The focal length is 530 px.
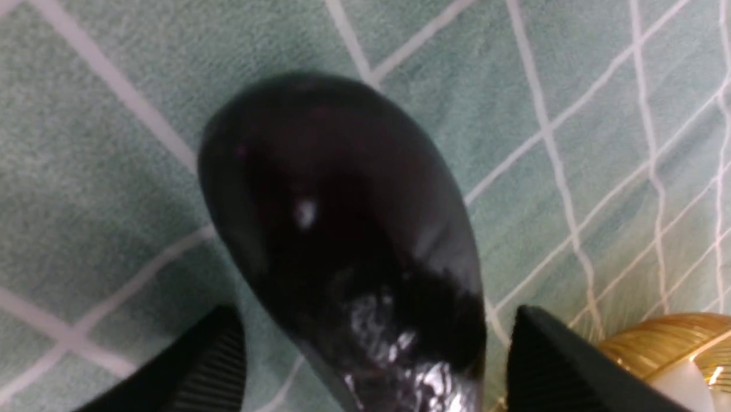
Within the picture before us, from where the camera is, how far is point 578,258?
200mm

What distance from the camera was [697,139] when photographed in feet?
0.704

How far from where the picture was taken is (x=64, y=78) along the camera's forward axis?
0.282 ft

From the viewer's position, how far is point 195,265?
0.367 feet

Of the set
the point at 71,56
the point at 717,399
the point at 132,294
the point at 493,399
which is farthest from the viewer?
the point at 717,399

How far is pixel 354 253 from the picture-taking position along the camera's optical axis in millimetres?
85

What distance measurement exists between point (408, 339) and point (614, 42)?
0.390 ft

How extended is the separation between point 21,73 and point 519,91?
0.115m

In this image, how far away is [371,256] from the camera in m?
0.086

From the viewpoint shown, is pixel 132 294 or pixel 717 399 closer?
pixel 132 294

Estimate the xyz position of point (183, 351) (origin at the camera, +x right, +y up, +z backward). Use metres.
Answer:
(-0.032, -0.025, -0.092)

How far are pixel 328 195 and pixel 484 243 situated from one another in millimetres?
93

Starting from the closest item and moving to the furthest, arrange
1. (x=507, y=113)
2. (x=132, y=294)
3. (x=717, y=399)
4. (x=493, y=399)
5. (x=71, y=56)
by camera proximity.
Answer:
(x=71, y=56)
(x=132, y=294)
(x=507, y=113)
(x=493, y=399)
(x=717, y=399)

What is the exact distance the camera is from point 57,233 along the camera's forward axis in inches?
3.71

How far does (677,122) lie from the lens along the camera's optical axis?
200 mm

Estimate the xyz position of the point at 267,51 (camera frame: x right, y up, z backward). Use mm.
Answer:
(-19, 30, -103)

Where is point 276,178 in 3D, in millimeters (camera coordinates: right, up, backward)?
(-14, 4, -83)

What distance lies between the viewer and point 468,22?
0.415 ft

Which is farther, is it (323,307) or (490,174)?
(490,174)

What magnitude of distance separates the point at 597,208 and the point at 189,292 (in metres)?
0.146

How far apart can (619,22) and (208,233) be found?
0.132 m

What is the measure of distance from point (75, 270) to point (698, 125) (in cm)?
22.0

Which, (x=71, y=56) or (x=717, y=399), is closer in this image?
(x=71, y=56)
